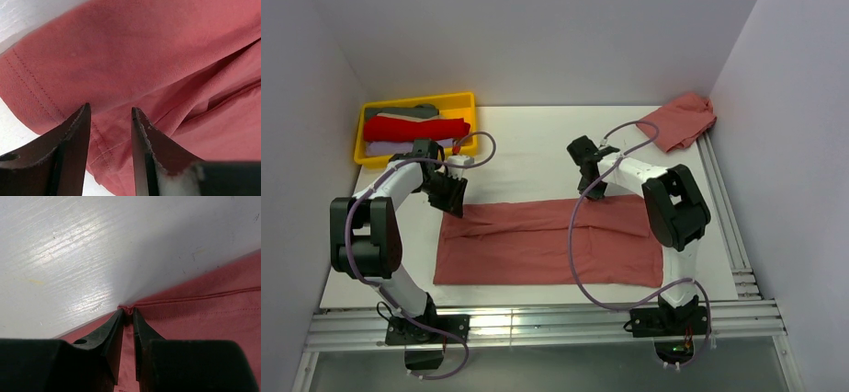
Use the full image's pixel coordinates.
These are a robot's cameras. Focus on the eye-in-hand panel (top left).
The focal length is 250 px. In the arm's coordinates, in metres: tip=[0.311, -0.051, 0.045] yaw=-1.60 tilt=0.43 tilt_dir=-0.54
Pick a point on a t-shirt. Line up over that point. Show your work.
T-shirt: at (173, 41)
Where the gripper would land: (106, 98)
Offset right in the image ≈ 0.044 m
Offset up in the image ≈ 0.033 m
Image right, in the arm's axes = (cos(yaw), sin(yaw)) = (cos(-1.60), sin(-1.60)) = (-0.029, -1.000)
Image up, in the arm's axes = (-sin(yaw), cos(yaw)) = (1.000, -0.029)
Move = offset right × image right + offset up × image up = 0.044 × (-0.029, -1.000) + 0.033 × (1.000, -0.029) = (0.032, -0.045) m
New position = tip + move = (0.311, -0.051) + (0.032, -0.045) = (0.343, -0.096) m
Length of the move = √(0.032² + (-0.045)²) = 0.055 m
Lined up already (within 0.02 m)? 0.055 ≥ 0.02, so no
